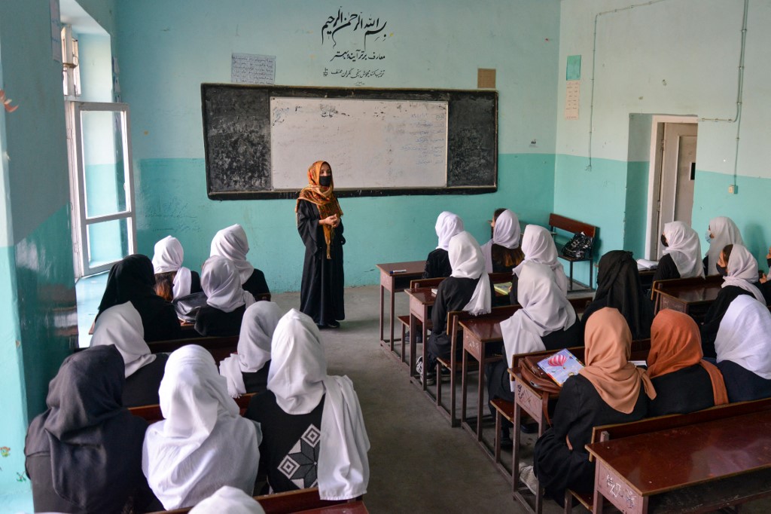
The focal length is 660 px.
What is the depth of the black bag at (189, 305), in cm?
448.8
